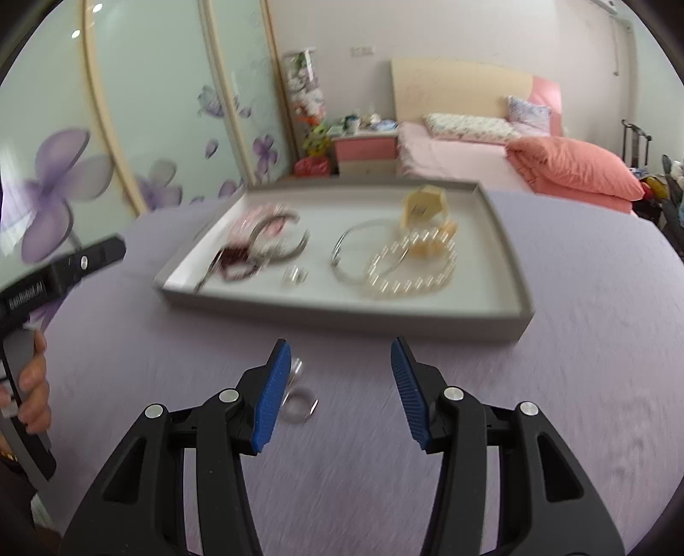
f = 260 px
### How much distance separates the camera from pixel (388, 490)?
The camera is 0.109 m from pixel (388, 490).

### camera to pixel (328, 83) distance pls
I'd say 1.684 m.

### How much distance separates the camera from pixel (285, 224)?
The depth is 0.312 m.

